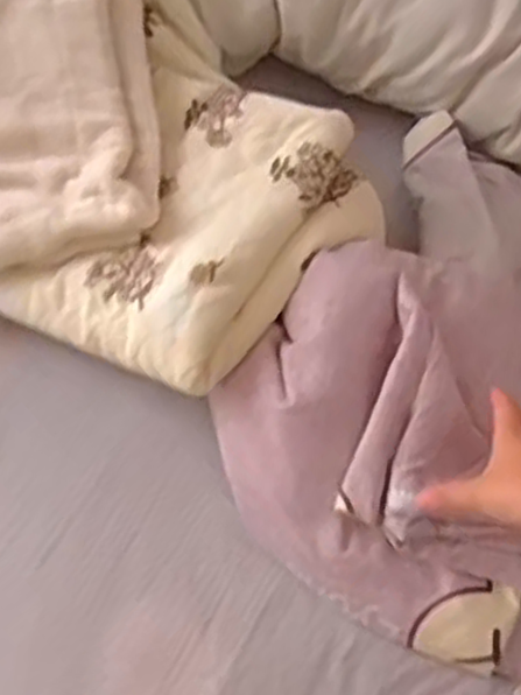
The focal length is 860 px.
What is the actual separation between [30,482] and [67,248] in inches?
8.20

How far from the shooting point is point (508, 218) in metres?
0.884

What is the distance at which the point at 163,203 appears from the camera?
783mm

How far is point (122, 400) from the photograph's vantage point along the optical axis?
0.794 metres

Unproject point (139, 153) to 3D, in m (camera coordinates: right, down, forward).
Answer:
(-0.105, -0.163, 0.775)

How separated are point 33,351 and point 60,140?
0.188 meters

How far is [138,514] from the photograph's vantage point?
2.492 feet

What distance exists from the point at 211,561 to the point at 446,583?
0.670ft

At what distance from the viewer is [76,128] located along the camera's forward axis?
0.777 meters

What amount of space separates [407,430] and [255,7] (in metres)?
0.417

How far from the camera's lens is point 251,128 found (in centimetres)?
78.2

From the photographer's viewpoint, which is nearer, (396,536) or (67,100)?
(396,536)

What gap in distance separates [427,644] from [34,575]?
348 millimetres

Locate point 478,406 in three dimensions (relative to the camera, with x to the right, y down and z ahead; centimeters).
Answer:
(18.9, 5.3, 75.3)

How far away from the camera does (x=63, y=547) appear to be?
0.744 m

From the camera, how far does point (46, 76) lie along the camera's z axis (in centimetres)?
78.0

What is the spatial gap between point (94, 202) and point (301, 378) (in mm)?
227

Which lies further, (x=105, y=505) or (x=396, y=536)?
(x=105, y=505)

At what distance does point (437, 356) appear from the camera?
0.695m

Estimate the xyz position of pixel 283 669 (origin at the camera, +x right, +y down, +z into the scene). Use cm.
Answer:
(2.1, 28.0, 71.8)

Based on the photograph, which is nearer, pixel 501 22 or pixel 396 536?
pixel 396 536
